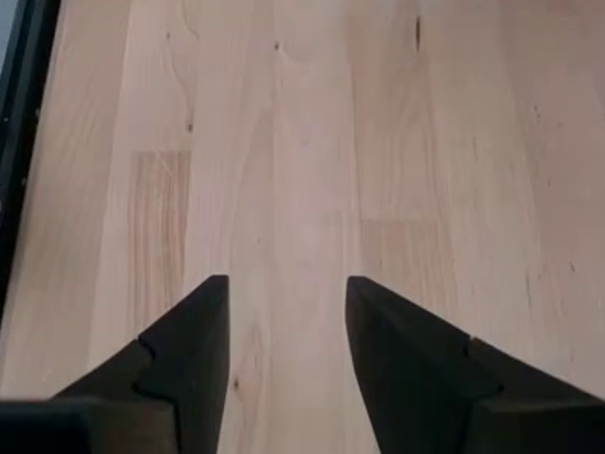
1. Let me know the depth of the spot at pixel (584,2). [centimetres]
32.3 centimetres
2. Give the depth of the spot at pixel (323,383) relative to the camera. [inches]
9.6 inches
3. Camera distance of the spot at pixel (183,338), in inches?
2.9 inches
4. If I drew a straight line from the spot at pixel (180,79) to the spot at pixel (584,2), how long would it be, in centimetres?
25.5 centimetres
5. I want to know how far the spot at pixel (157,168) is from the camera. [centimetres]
27.6 centimetres
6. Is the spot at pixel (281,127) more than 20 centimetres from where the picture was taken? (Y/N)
Y
